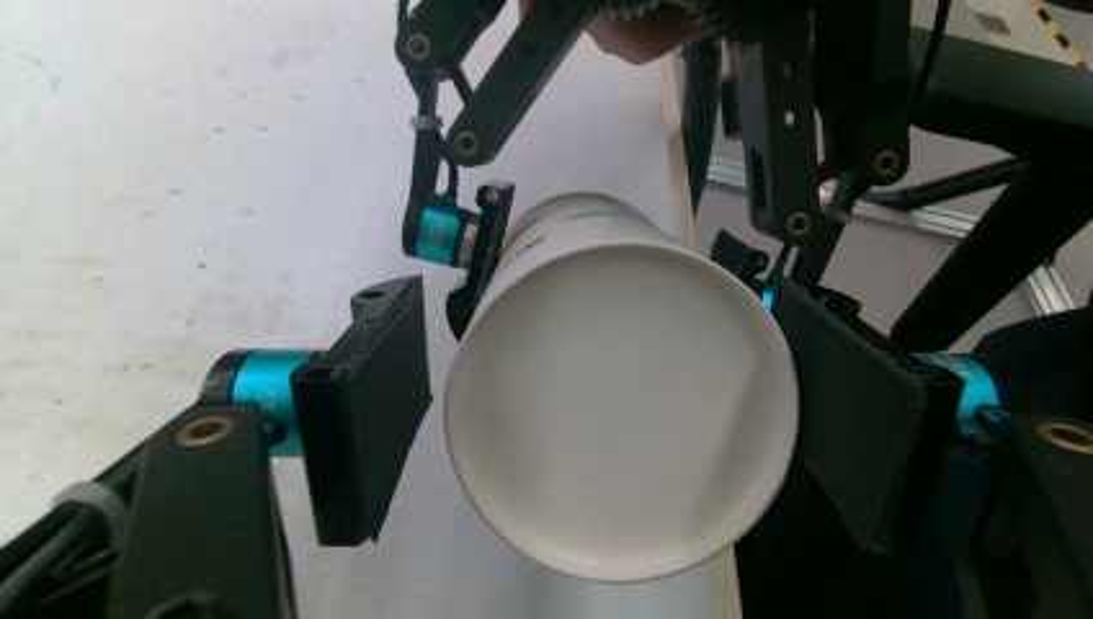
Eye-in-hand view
Jaw opening for the paper cup? Tell me briefly.
=> About 5.0 cm, judging by the image.
Could you estimate how far the paper cup is from the camera? Tell me briefly.
=> 8.1 cm from the camera.
